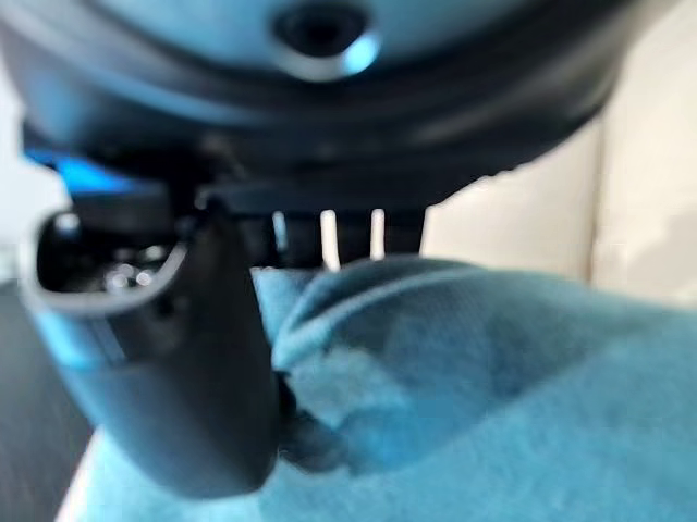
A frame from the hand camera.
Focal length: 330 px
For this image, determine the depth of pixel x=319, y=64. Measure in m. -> 0.045m
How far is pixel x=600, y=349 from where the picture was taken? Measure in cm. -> 8.8cm
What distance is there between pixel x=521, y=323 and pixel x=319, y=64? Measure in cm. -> 8.4cm
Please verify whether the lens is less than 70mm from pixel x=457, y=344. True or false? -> false
